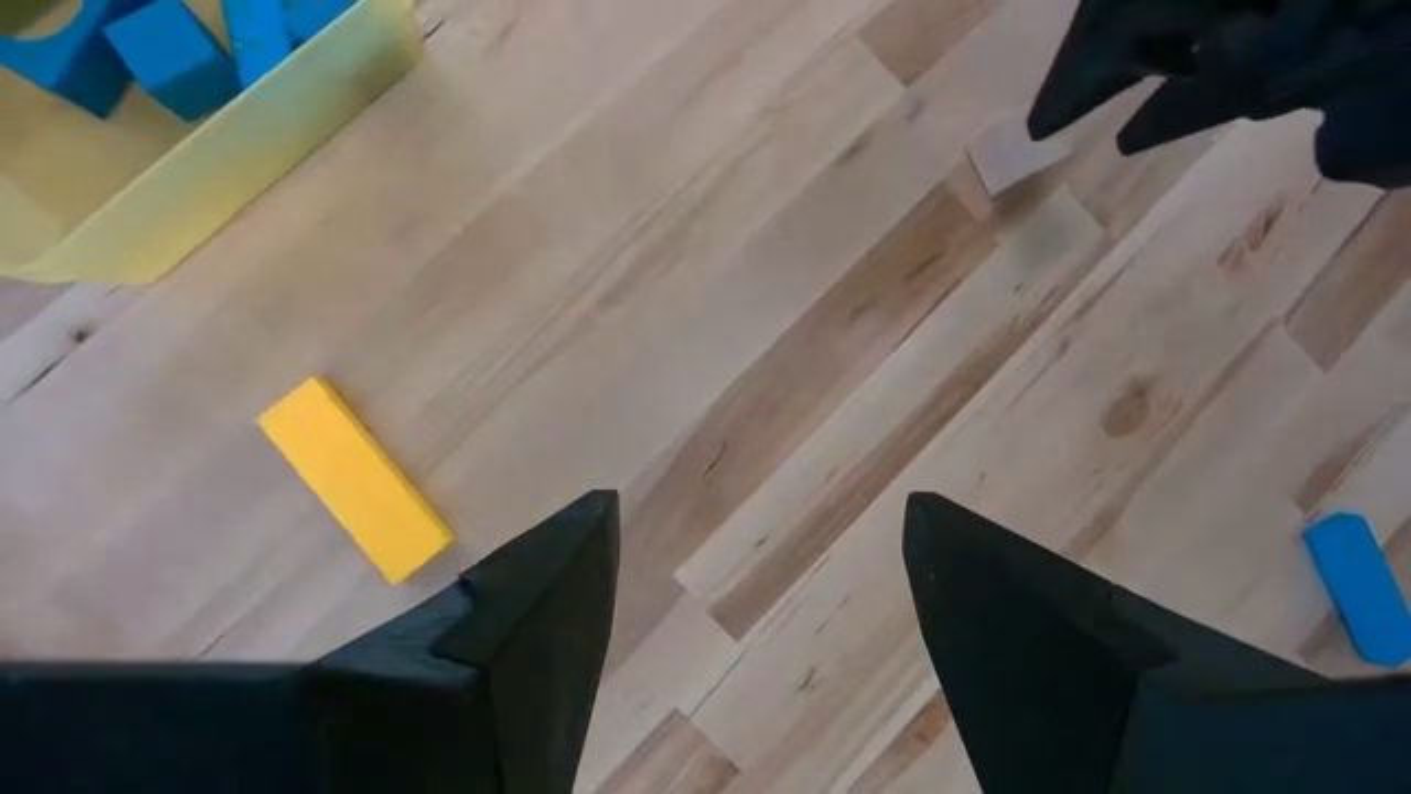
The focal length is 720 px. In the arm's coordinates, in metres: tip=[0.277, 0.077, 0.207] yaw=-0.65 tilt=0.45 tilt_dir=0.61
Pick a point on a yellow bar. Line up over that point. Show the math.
Yellow bar: pixel (353, 477)
Where the gripper would land: (666, 481)
Error right in the image ~ -0.131 m
Error up in the image ~ 0.004 m
Image right, in the arm's axes = (cos(yaw), sin(yaw)) = (cos(-0.65), sin(-0.65)) = (0.796, -0.605)
Image up, in the arm's axes = (-sin(yaw), cos(yaw)) = (0.605, 0.796)
Move = error right * image right + error up * image up = -0.131 * (0.796, -0.605) + 0.004 * (0.605, 0.796) = (-0.102, 0.082) m
New position = tip + move = (0.277, 0.077) + (-0.102, 0.082) = (0.175, 0.159) m
Distance to move = sqrt((-0.102)**2 + 0.082**2) = 0.131 m
Already lined up (within 0.02 m)? 0.131 >= 0.02, so no
